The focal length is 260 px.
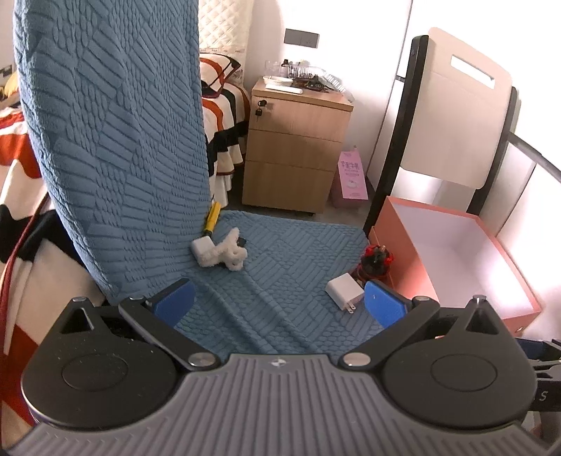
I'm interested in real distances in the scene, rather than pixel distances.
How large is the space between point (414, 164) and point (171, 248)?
1.742 ft

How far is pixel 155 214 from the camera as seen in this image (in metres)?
0.344

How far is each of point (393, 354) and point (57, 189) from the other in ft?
0.811

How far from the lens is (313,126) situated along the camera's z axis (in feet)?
3.393

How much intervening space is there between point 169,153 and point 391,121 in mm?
1342

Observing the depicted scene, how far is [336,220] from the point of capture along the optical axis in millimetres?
1358

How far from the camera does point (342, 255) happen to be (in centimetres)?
55.2

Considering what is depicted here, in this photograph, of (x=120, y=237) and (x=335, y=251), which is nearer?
(x=120, y=237)

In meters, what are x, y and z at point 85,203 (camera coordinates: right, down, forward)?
(-0.172, -0.015, 0.184)

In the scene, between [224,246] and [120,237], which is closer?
[120,237]

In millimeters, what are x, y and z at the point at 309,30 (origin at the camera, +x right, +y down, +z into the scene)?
(154, -1004, 1118)

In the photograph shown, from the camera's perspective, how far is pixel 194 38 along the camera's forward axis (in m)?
0.353

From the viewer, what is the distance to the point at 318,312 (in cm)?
43.2

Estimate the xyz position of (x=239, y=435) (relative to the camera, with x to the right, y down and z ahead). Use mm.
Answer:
(-8, 41, 37)

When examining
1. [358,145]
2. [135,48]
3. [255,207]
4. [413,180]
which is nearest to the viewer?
[135,48]

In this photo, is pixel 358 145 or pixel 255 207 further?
pixel 358 145

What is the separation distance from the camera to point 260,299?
17.29 inches

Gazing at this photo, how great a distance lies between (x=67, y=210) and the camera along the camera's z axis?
0.565 feet

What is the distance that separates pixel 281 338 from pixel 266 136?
87.0 centimetres

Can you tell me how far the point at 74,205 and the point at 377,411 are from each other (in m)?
0.243

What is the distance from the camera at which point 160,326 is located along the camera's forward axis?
0.073m

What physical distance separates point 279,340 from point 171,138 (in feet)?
1.170

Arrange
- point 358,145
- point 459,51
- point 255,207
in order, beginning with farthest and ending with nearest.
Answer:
point 358,145
point 255,207
point 459,51
